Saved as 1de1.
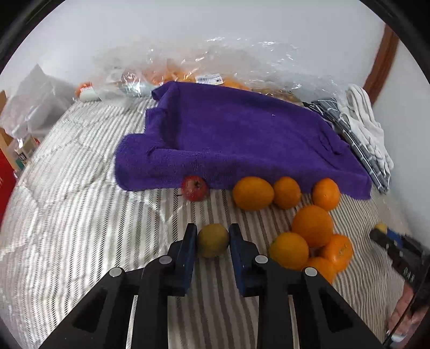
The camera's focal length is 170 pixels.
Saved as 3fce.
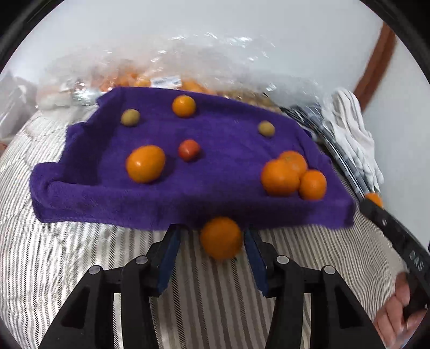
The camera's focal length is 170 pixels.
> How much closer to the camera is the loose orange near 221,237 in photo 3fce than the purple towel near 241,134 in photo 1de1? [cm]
12.3 cm
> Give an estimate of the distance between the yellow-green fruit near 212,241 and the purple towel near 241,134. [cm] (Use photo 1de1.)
17.2 cm
